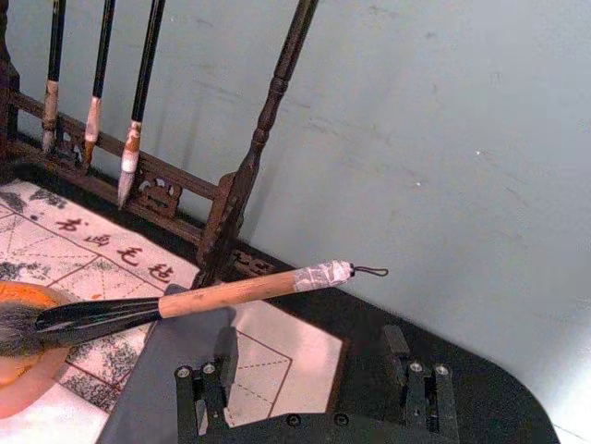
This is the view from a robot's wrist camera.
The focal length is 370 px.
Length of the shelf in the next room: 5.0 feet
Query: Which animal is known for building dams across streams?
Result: The beaver is known for building dams across streams.
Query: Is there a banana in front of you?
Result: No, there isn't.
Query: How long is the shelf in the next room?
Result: The shelf in the next room is 5.0 feet long.
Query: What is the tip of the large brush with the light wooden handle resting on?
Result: Its bristles are resting on an orange and pinkish object at the left.
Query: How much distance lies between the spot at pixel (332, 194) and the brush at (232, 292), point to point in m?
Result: 0.232
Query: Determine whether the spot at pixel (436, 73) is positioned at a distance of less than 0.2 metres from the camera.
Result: no
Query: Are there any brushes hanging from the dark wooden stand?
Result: Yes, there are brushes hanging from it.
